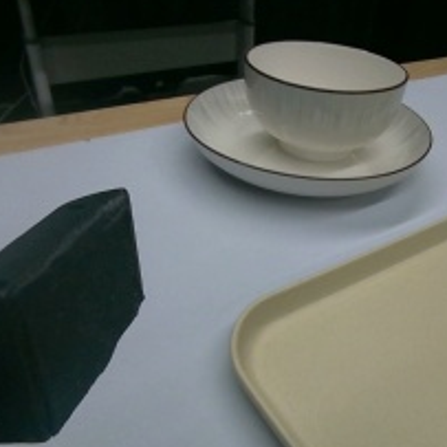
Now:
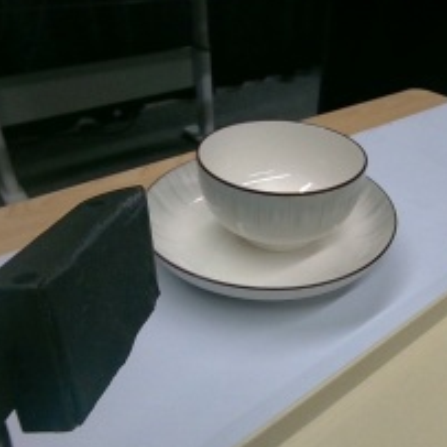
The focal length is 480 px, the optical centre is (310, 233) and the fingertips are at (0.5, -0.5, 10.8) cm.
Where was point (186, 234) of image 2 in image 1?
[228, 141]
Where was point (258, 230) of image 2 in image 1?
[299, 133]
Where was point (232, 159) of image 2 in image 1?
[277, 65]
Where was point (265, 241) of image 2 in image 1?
[305, 146]
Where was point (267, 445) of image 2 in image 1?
[294, 303]
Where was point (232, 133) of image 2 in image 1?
[279, 47]
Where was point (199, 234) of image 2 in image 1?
[242, 141]
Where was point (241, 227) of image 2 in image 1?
[283, 131]
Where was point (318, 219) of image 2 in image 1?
[356, 124]
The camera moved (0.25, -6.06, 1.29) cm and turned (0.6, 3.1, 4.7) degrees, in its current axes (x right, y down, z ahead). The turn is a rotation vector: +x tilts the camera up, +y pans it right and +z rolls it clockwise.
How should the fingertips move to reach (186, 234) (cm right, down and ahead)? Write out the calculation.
In image 1: (228, 141)
Lens distortion: small
Without the rotation = (228, 141) rotated by (-0.6, -3.1, -4.7) degrees = (194, 153)
Parallax in y = 153 - 234 = -81 px
Pixels from centre = 153 - 233 = -80 px
Depth = (focal length * move down - pixels from centre * move ahead) / parallax = (480 * (-6.06) - (-80) * 1.29) / (-81) = (-2908.8 - (-103.2)) / (-81) = -2805.6 / (-81) = 34.6 cm
Right of the camera ≈ -9.1 cm
Down from the camera ≈ 0.0 cm
Offset = (right, down, depth) - fingertips = (-9.1, 0.0, 34.6) - (0.5, -0.5, 10.8) = (-9.6, 0.5, 23.8) cm
Would the fingertips close on that exact spot? no
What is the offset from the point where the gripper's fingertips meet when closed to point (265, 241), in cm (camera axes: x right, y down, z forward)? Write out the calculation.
In image 1: (305, 146)
Lens distortion: small
Without the rotation = (305, 146) rotated by (-0.6, -3.1, -4.7) degrees = (272, 153)
Parallax in y = 153 - 241 = -88 px
Pixels from centre = 153 - 233 = -80 px
Depth = (focal length * move down - pixels from centre * move ahead) / parallax = (480 * (-6.06) - (-80) * 1.29) / (-88) = (-2908.8 - (-103.2)) / (-88) = -2805.6 / (-88) = 31.9 cm
Right of the camera = (x - centre x) * depth / focal length = (265 - 310) * 31.9 / 480 = -3.0 cm
Down from the camera = (y - centre y) * depth / focal length = (241 - 233) * 31.9 / 480 = 0.5 cm
Offset = (right, down, depth) - fingertips = (-3.0, 0.5, 31.9) - (0.5, -0.5, 10.8) = (-3.5, 1.0, 21.1) cm
Would the fingertips close on that exact spot? no
